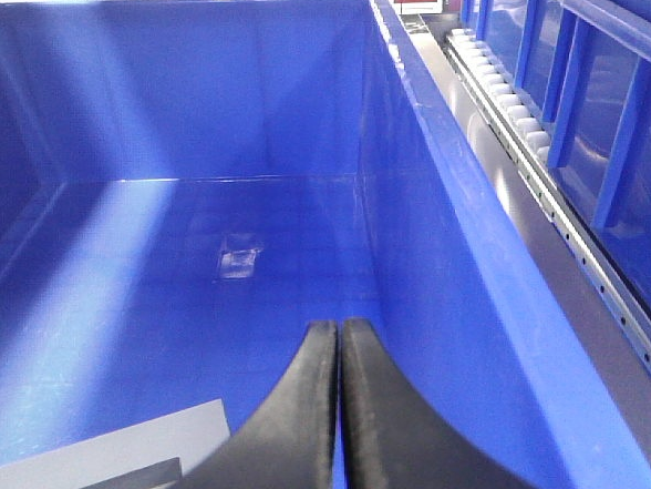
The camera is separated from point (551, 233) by 0.428 m.
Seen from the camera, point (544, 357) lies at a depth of 0.133 m.
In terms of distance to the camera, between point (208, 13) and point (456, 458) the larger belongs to point (208, 13).
